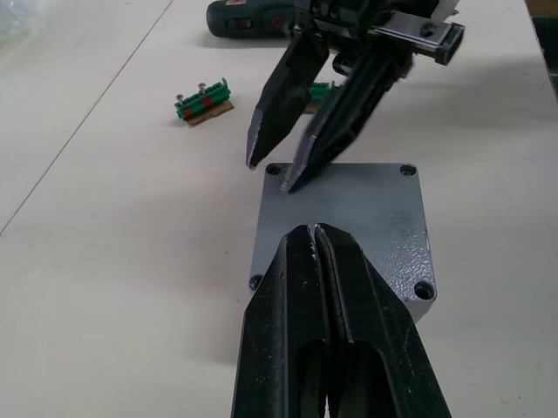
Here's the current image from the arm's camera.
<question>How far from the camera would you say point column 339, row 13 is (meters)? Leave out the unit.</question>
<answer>0.151</answer>
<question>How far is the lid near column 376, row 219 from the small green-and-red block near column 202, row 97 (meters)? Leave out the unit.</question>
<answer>0.205</answer>
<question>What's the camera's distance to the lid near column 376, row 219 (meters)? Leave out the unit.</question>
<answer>0.141</answer>
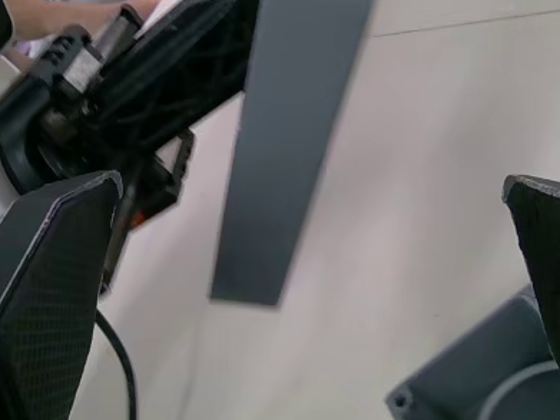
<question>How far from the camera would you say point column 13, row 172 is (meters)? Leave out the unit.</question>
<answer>0.168</answer>
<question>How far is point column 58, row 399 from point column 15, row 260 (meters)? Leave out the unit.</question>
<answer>0.020</answer>
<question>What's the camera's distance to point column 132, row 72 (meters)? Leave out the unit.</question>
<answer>0.160</answer>
